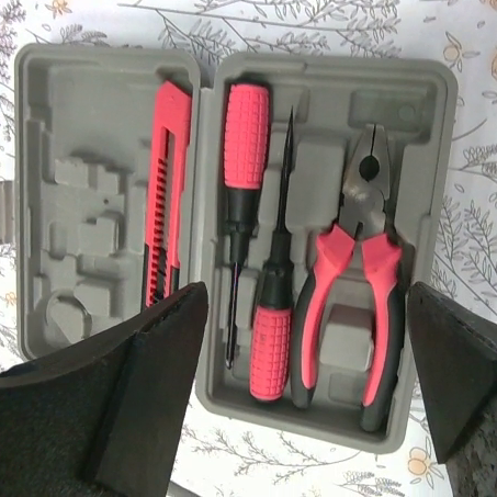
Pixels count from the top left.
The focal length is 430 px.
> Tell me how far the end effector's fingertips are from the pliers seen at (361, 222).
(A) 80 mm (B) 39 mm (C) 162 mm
(A)
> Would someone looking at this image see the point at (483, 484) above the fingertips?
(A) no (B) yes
(A)
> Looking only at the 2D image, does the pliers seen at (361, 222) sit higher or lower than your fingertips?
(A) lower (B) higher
(B)
